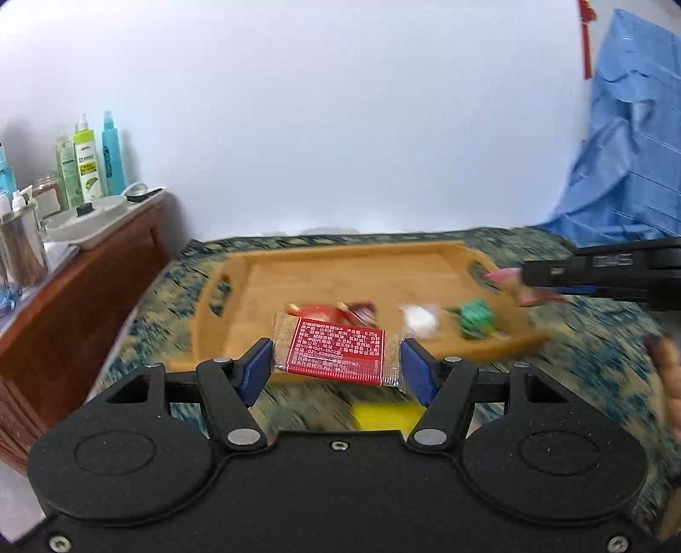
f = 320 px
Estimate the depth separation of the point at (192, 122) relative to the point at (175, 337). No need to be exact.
about 216 mm
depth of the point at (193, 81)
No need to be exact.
about 514 mm
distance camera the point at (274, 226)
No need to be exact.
about 672 mm
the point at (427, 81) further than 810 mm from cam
nope
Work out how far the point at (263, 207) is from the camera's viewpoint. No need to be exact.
about 651 mm
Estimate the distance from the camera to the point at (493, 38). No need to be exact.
about 500 mm
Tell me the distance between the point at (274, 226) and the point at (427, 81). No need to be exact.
about 448 mm
